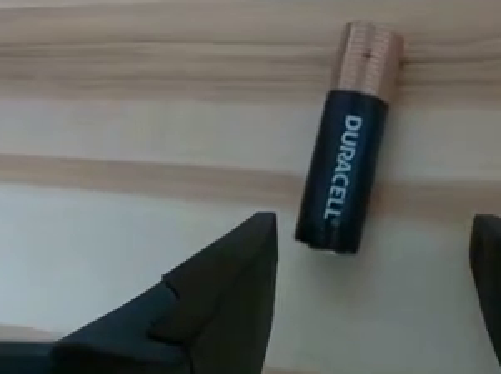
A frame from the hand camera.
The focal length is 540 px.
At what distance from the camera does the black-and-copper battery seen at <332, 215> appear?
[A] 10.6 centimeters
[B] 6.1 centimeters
A
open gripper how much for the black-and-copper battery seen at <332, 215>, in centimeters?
1.3 centimeters
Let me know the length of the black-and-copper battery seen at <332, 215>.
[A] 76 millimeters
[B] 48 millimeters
B
